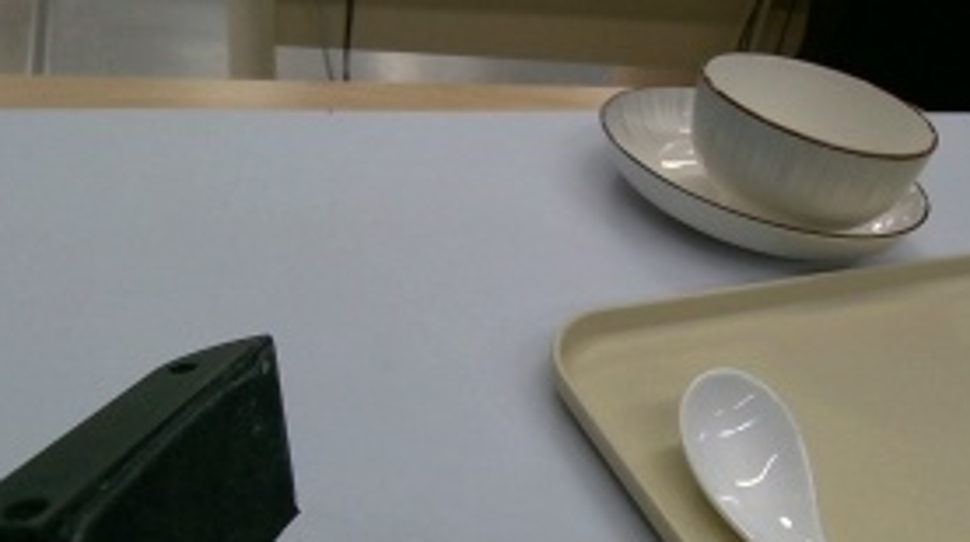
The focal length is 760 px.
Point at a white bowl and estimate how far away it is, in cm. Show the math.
Pixel: (814, 145)
Edges: (698, 105), (914, 177)
Apparent size = √((914 - 698)² + (177 - 105)²) = 228 px
True size ≈ 10.0 cm
Distance = focal length · true size / apparent size = 760 · 10.0 / 228 = 33.3 cm
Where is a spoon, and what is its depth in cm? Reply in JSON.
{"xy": [740, 438], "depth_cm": 23.8}
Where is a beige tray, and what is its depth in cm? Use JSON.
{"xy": [908, 354], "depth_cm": 31.8}
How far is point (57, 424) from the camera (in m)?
0.211
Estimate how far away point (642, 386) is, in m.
0.269
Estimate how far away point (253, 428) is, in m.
0.084
